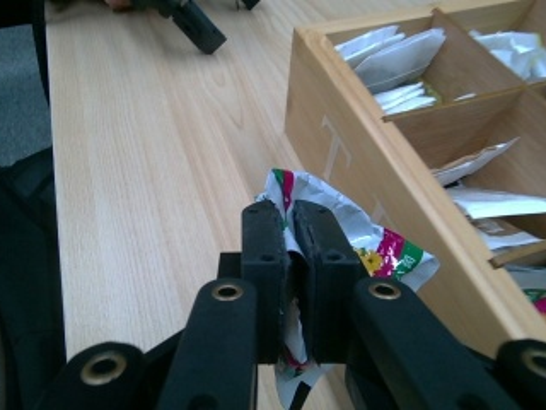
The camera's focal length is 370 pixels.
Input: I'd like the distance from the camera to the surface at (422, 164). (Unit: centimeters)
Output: ~14.4 cm
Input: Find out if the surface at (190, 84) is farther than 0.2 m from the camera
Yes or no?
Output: Yes
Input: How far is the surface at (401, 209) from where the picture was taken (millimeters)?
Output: ~146 mm
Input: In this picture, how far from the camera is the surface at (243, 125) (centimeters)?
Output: ~25.9 cm
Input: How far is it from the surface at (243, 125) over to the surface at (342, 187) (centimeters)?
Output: ~9.8 cm
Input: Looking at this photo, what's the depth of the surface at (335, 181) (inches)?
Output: ~7.9 in
